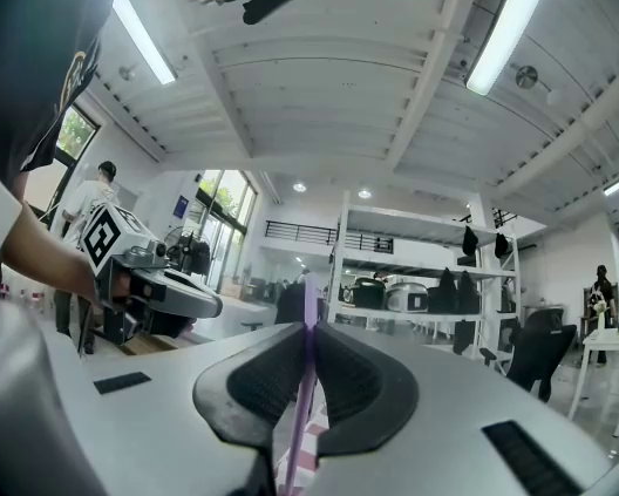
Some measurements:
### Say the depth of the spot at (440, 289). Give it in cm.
124 cm

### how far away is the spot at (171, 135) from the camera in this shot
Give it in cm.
202 cm

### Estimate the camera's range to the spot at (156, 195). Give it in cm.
255 cm

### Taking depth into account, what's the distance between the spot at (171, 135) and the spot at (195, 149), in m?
0.43 m

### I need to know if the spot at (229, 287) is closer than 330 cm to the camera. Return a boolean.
false

